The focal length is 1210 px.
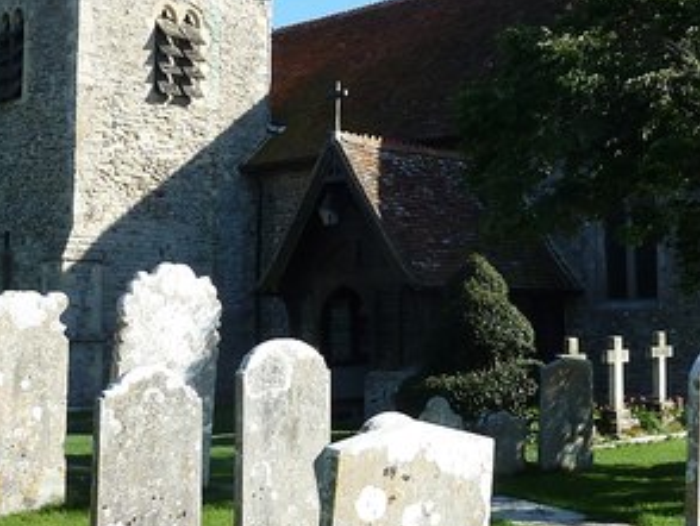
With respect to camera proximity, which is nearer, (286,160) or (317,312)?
(317,312)

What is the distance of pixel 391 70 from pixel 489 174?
1245cm

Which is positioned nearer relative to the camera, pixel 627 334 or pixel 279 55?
pixel 627 334

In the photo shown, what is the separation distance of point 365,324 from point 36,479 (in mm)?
8683

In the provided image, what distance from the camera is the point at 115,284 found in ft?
81.7

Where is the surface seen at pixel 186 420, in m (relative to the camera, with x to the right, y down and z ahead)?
(-1.12, 1.09, 8.66)

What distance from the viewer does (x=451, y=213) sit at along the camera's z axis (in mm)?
19514

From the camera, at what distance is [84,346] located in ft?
79.6

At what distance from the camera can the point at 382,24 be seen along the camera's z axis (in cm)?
2905

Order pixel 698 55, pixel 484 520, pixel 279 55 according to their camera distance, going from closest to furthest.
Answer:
pixel 484 520 → pixel 698 55 → pixel 279 55

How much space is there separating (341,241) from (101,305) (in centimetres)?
668

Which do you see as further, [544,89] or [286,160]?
[286,160]

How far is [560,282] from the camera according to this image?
67.9ft

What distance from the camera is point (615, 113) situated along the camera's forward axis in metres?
13.0

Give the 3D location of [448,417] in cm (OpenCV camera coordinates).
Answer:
(112, 174, 1372)

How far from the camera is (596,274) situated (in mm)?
20876

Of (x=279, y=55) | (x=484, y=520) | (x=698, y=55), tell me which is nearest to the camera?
(x=484, y=520)

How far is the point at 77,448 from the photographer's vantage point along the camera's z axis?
17.4 metres

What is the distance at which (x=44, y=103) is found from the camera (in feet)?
84.1

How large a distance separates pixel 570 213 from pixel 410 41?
45.2 ft

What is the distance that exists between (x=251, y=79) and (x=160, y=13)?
2679mm

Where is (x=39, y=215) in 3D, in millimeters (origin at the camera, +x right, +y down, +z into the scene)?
(-6308, -993, 25606)

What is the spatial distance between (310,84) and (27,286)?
25.6 feet
